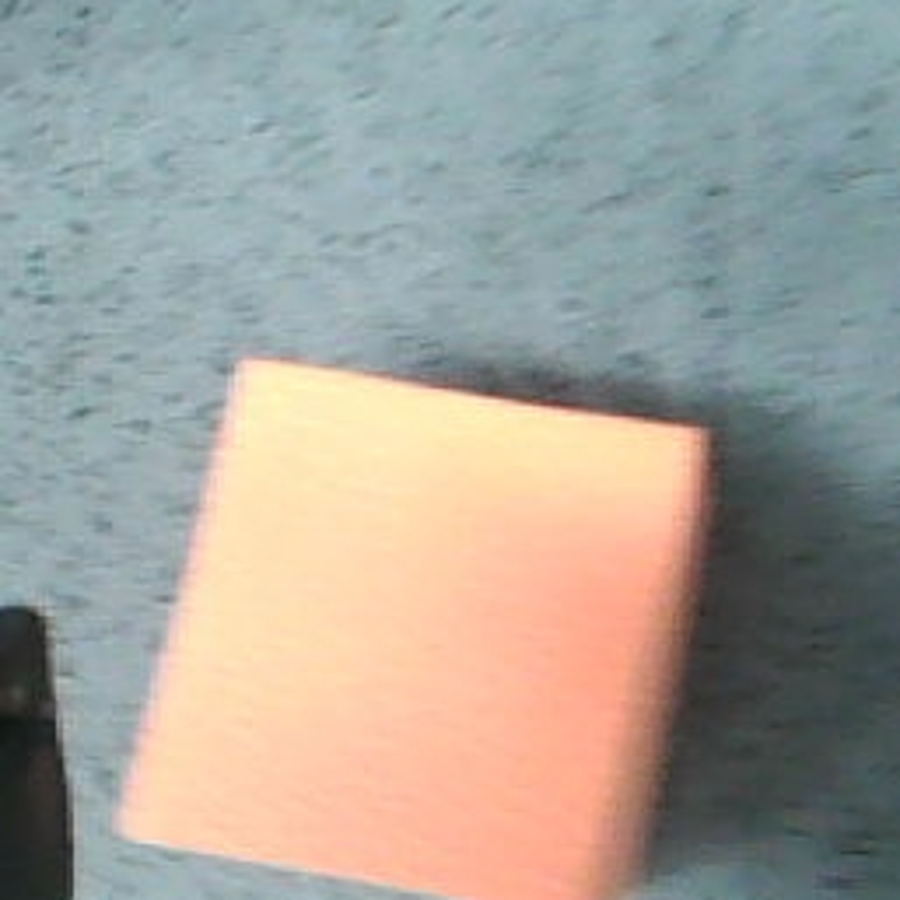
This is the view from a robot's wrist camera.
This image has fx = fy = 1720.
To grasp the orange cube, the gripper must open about 6.1 centimeters.
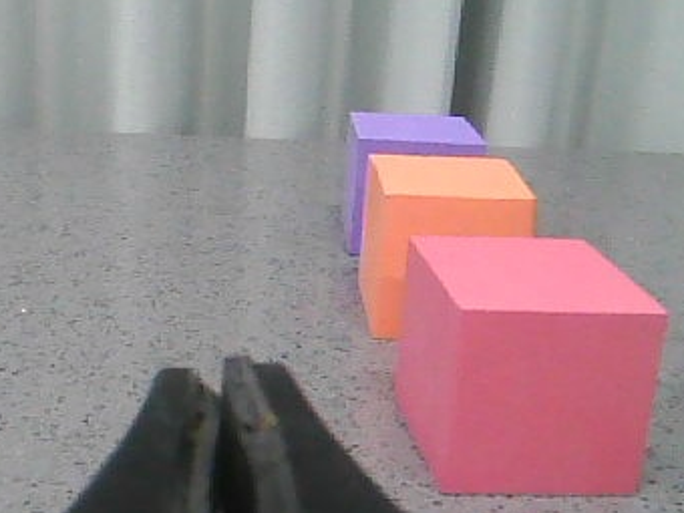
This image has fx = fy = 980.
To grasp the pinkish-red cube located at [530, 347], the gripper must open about 8.4 centimeters.
